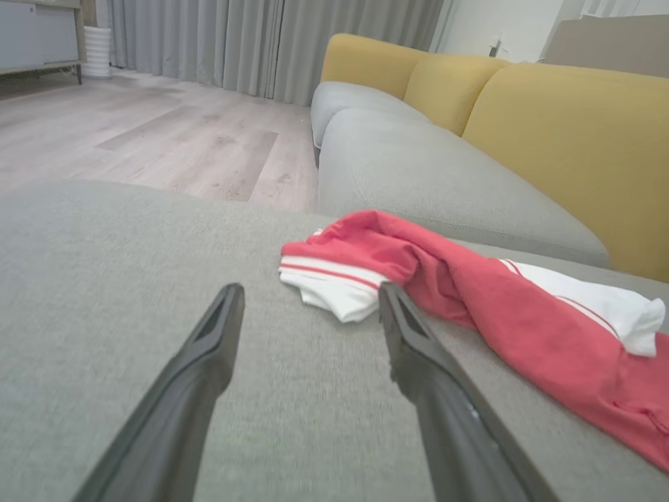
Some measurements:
Query: Check whether the distance from the camera to the spot at pixel (360, 56) is below 5 feet. Answer yes or no.
Result: No
Query: Please tell me the depth of the spot at pixel (166, 136) as seen from the camera. Give it in feet.
Result: 5.7 feet
Query: closest to cam between the spot at pixel (343, 346) and the spot at pixel (111, 146)?
Result: The spot at pixel (343, 346)
Query: Is the spot at pixel (281, 217) more remote from the camera than the spot at pixel (72, 80)? Answer yes or no.
Result: No
Query: Calculate the distance from the spot at pixel (111, 146) to the spot at pixel (281, 217). Give it in feet.
Result: 4.8 feet
Query: what depth is the spot at pixel (397, 49) at
Give it in feet.
Result: 8.5 feet
